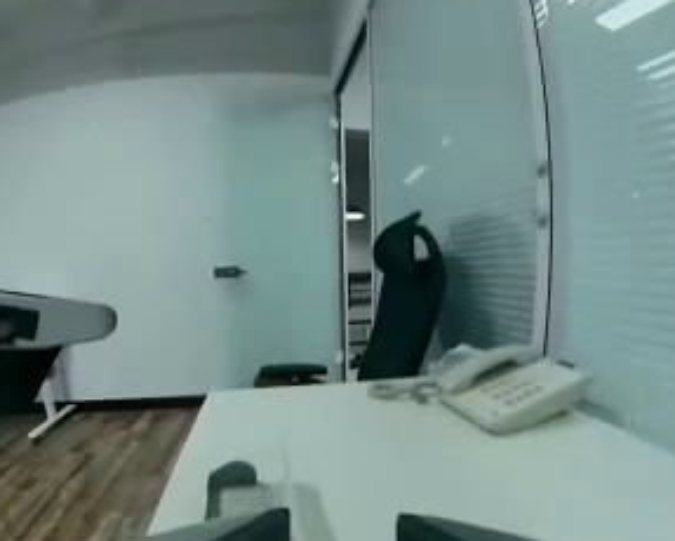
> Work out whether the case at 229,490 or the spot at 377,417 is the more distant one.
spot at 377,417
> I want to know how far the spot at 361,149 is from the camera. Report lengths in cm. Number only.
275.6
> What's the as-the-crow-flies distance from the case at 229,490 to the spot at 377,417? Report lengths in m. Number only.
0.259
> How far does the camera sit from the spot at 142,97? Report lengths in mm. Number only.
2487
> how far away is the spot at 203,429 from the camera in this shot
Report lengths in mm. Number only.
472
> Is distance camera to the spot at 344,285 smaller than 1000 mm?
no
